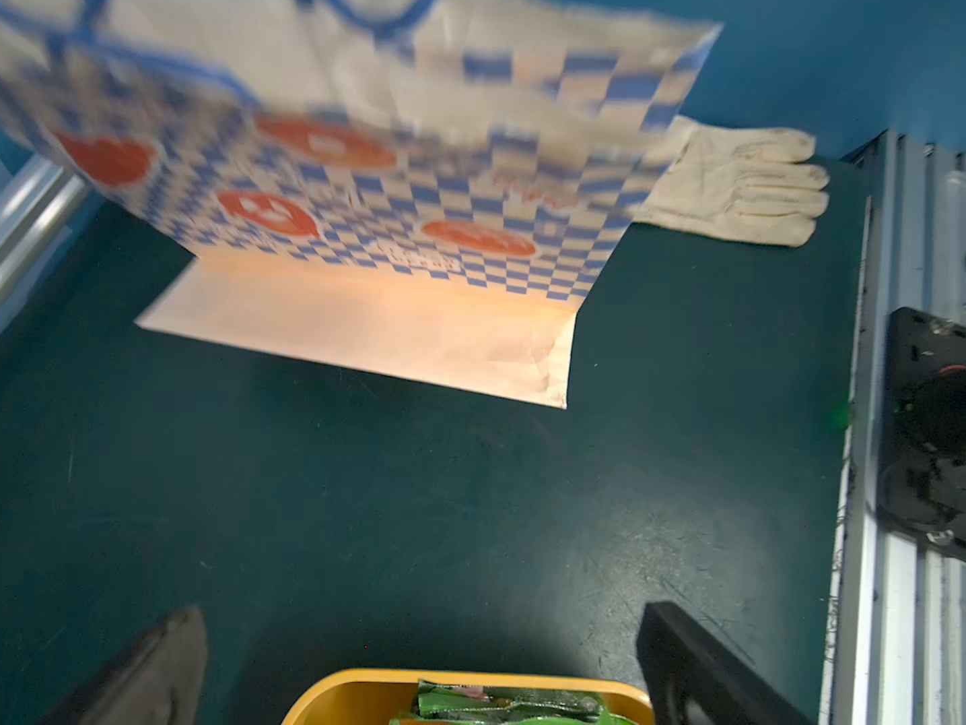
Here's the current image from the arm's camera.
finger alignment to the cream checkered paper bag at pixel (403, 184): 0.4 in left, then 2.3 in up.
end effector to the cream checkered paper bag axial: 5.2 in.
